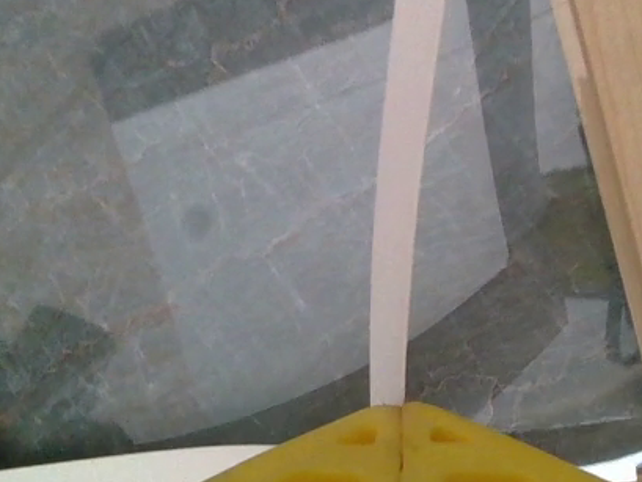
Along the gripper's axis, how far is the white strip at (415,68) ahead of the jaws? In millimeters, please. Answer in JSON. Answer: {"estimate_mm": 129}
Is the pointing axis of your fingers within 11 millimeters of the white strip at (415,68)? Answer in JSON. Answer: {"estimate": false}
